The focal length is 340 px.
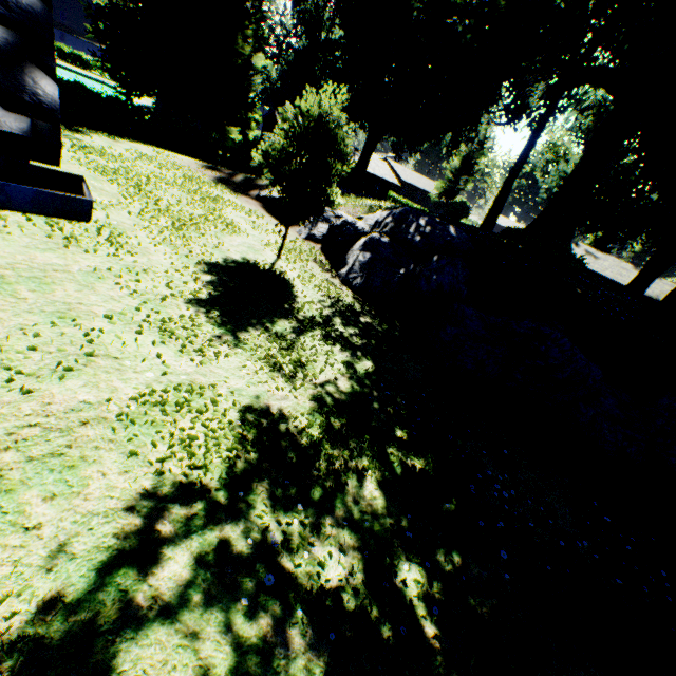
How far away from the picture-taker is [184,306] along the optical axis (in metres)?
7.03

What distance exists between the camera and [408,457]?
593cm

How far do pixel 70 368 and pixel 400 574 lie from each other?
4.87 meters

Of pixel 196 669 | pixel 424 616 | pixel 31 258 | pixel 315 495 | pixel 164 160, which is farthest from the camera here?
pixel 164 160

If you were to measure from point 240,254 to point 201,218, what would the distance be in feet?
8.98

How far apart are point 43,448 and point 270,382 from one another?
323 cm

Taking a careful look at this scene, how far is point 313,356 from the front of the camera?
7473mm

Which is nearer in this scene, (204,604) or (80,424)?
(204,604)

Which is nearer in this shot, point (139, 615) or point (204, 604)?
point (139, 615)

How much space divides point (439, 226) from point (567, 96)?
2209 cm

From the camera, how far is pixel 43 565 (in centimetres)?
280

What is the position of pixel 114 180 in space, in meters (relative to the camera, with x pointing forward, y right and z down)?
(12.02, -7.94, -5.61)

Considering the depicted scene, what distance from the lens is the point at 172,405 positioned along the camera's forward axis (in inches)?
179

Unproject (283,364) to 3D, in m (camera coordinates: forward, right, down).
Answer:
(6.80, -1.09, 0.54)

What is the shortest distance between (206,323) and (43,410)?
10.7ft

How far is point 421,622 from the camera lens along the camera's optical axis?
378 cm

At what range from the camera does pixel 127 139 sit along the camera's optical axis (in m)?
19.4

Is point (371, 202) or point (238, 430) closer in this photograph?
point (238, 430)

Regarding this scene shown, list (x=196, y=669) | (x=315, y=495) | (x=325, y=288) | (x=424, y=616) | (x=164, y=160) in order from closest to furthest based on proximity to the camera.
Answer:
(x=196, y=669) → (x=424, y=616) → (x=315, y=495) → (x=325, y=288) → (x=164, y=160)

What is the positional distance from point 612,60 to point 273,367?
29.2m

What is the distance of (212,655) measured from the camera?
103 inches

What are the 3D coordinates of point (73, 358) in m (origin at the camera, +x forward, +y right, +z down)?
(4.50, -3.53, 0.27)

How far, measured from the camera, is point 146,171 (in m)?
14.4
